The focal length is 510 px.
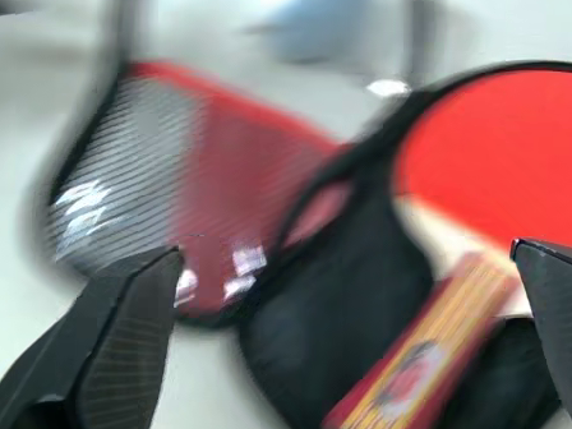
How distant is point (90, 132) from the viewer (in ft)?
0.94

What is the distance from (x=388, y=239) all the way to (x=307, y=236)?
39 millimetres

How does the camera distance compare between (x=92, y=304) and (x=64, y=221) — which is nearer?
(x=92, y=304)

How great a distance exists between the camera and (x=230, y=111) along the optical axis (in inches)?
10.79

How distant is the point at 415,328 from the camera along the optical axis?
21.4 cm

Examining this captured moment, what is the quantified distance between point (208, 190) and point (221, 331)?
2.83 inches

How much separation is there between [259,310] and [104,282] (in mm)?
150

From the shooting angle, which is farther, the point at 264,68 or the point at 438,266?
the point at 264,68

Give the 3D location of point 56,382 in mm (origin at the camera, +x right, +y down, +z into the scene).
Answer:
(-28, 20, 61)

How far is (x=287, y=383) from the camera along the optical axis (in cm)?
20.6

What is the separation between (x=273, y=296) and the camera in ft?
0.74

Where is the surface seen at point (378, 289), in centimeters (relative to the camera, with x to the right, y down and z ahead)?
(4.1, 3.3, 22.4)

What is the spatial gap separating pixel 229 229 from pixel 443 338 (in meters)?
0.11

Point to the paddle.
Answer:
[556,178]

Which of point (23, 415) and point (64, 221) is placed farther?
point (64, 221)

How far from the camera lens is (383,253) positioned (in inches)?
9.18

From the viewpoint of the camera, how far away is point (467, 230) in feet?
0.79

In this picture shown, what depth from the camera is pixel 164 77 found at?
0.29 metres
